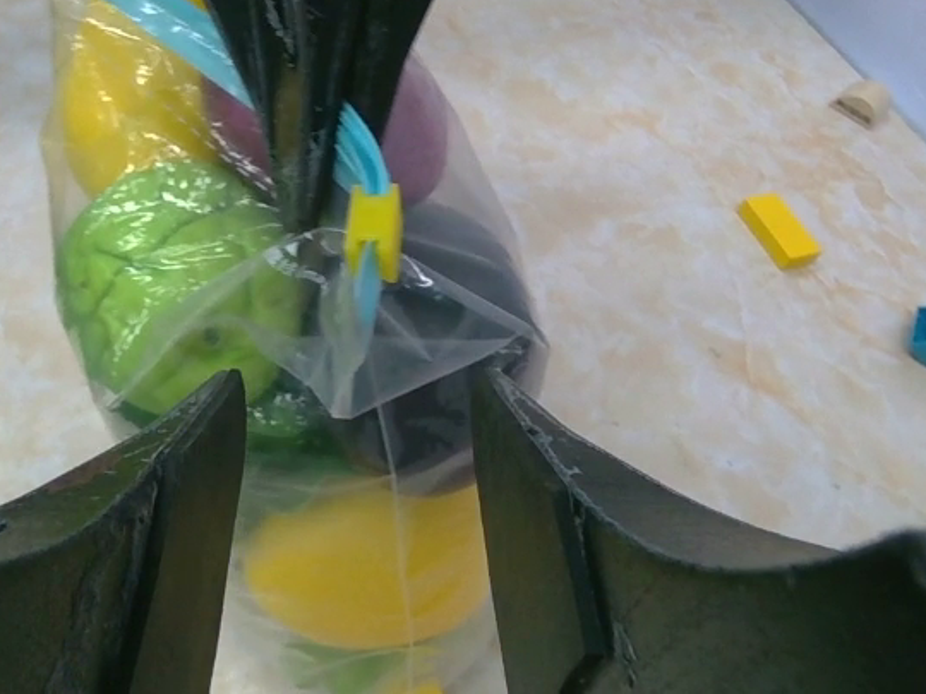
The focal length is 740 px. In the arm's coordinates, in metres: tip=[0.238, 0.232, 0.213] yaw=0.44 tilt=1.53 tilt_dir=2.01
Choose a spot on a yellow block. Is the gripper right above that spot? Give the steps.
Yellow block: pixel (775, 227)
Spot straight below the gripper: (355, 409)
Gap right in the image ≈ 0.277 m
Gap up in the image ≈ 0.234 m
Image right, in the arm's axes = (cos(yaw), sin(yaw)) = (cos(0.44), sin(0.44)) = (0.905, 0.426)
Image up, in the arm's axes = (-sin(yaw), cos(yaw)) = (-0.426, 0.905)
Move = gap right * image right + gap up * image up = 0.277 * (0.905, 0.426) + 0.234 * (-0.426, 0.905) = (0.151, 0.330) m
Target = tip + move = (0.238, 0.232) + (0.151, 0.330) = (0.389, 0.562) m
Length of the move = sqrt(0.151^2 + 0.330^2) = 0.363 m
Lined up (within 0.02 m)? 0.363 >= 0.02, so no
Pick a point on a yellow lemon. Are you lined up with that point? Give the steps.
Yellow lemon: pixel (366, 578)
Spot straight below the gripper: (355, 409)
Gap right in the image ≈ 0.012 m
Gap up in the image ≈ -0.015 m
Image right, in the arm's axes = (cos(yaw), sin(yaw)) = (cos(0.44), sin(0.44)) = (0.905, 0.426)
Image up, in the arm's axes = (-sin(yaw), cos(yaw)) = (-0.426, 0.905)
Move = gap right * image right + gap up * image up = 0.012 * (0.905, 0.426) + (-0.015) * (-0.426, 0.905) = (0.017, -0.008) m
Target = tip + move = (0.238, 0.232) + (0.017, -0.008) = (0.255, 0.224) m
Length of the move = sqrt(0.017^2 + (-0.008)^2) = 0.019 m
Lined up (within 0.02 m)? 0.019 < 0.02, so yes
